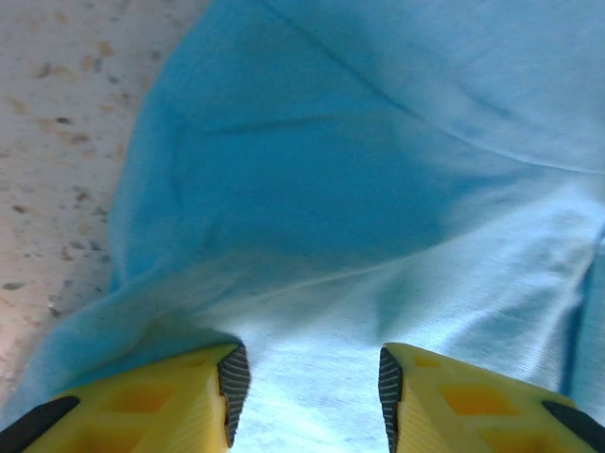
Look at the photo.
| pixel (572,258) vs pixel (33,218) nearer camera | Pixel (33,218) |
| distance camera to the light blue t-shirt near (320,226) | 84 mm |
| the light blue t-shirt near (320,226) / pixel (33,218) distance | 58 mm |
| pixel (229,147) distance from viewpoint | 76 mm |
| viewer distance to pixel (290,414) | 100 mm |
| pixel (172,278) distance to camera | 79 mm |
